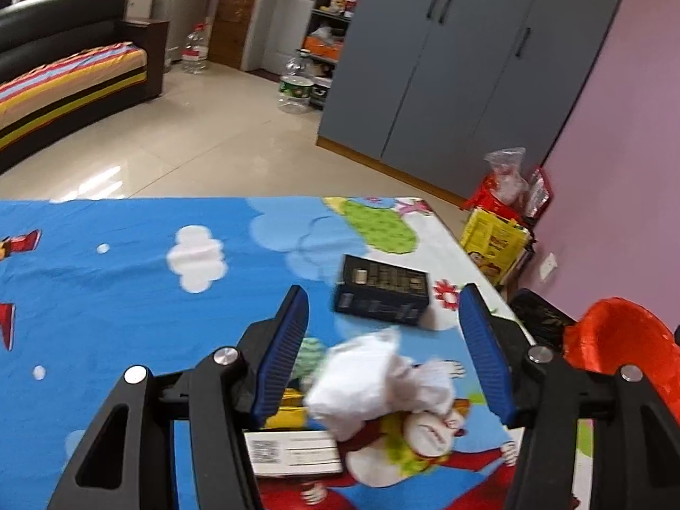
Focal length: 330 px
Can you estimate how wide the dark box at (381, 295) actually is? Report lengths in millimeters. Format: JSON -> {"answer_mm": 54}
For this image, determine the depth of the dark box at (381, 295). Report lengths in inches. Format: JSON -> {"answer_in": 10.8}
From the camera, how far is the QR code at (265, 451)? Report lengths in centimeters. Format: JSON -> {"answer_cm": 15.5}
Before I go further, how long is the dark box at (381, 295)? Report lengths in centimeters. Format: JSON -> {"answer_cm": 8.3}
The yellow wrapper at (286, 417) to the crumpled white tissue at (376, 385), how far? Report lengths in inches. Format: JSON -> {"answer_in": 2.7}
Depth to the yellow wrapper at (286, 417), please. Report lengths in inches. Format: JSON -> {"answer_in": 6.9}
